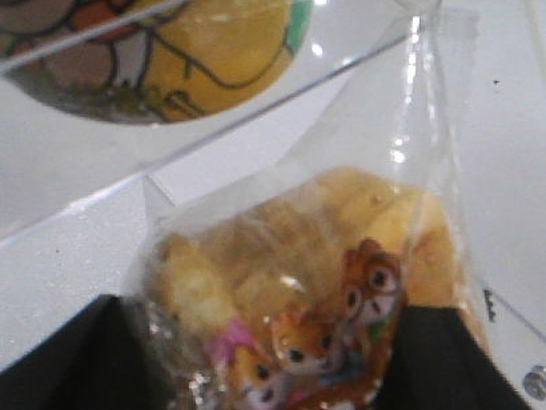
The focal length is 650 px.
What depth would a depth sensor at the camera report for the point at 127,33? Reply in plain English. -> That's 13 cm.
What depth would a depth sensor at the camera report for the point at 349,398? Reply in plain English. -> That's 10 cm.
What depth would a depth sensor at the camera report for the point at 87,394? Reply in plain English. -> That's 9 cm.
